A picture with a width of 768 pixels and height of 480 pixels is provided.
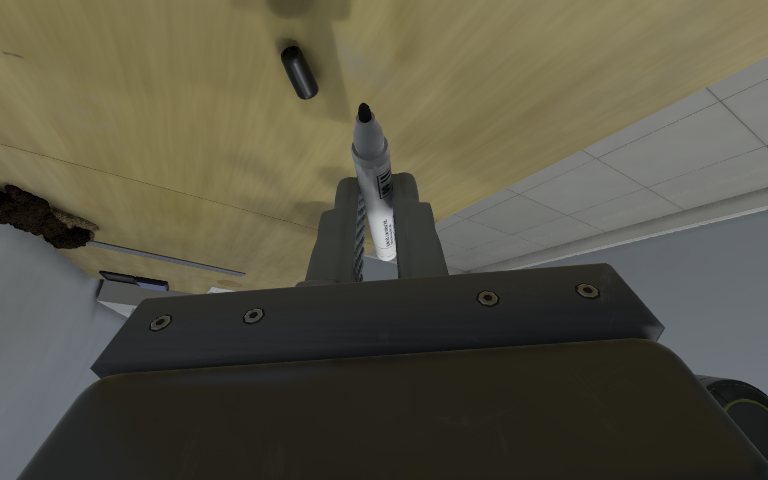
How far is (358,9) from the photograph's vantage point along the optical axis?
164 mm

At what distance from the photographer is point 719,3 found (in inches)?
5.81

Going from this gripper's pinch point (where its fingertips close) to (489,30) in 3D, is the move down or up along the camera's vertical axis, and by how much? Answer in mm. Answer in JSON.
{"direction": "up", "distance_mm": 82}

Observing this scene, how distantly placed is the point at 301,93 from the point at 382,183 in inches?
4.01

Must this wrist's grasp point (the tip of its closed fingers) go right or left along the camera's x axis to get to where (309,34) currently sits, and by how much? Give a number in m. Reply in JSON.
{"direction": "left", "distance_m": 0.037}

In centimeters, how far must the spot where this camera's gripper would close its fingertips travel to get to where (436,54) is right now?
8.7

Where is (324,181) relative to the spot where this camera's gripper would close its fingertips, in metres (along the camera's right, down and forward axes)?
(-0.054, -0.034, 0.161)

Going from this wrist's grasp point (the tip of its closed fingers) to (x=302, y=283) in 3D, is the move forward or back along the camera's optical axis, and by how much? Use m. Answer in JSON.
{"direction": "back", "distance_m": 0.068}

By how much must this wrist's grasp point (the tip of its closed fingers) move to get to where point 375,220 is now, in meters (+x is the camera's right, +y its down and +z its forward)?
(-0.001, 0.013, 0.006)

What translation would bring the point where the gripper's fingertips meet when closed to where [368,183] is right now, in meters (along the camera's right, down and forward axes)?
(-0.003, 0.000, -0.027)

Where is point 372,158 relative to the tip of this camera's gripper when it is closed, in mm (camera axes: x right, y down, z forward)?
(-1, -7, -41)

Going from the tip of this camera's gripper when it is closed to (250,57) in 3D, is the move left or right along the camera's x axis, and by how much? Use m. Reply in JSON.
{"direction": "left", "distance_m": 0.075}

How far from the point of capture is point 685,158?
1392mm

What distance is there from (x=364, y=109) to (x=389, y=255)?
0.415ft

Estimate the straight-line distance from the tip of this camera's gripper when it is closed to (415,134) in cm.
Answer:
10.4

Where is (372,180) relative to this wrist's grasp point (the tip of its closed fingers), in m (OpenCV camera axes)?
(-0.002, -0.001, -0.030)

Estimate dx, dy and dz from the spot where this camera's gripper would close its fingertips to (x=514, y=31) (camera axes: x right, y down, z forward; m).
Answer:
(0.068, -0.081, 0.005)

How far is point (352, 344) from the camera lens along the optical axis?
0.065 meters

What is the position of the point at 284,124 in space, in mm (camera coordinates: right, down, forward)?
(-74, -85, 249)
